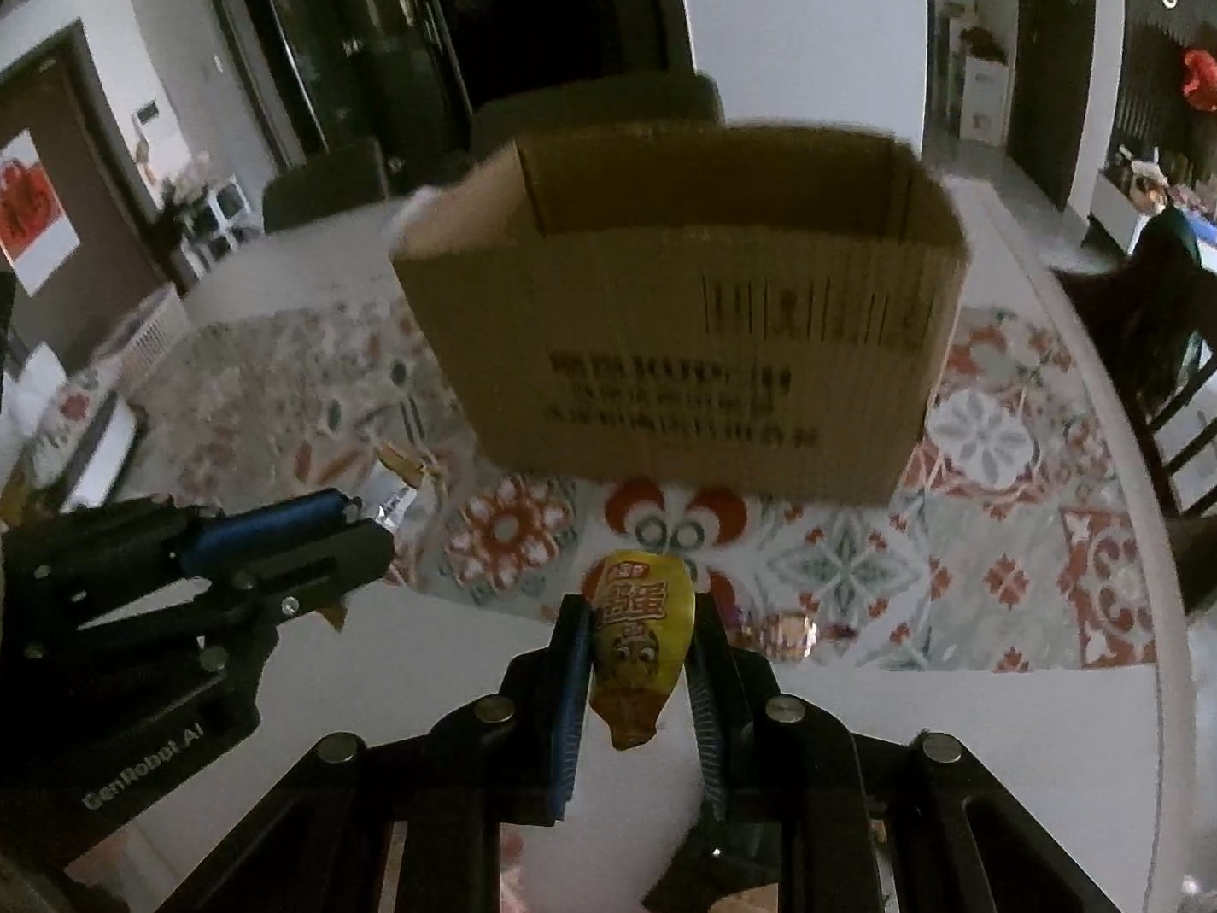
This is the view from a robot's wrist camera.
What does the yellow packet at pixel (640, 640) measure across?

18 mm.

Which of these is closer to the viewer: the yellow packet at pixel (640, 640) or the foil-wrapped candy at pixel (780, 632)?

The yellow packet.

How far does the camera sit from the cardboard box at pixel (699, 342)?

195 mm.

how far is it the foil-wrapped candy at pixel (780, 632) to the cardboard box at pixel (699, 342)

125 mm.

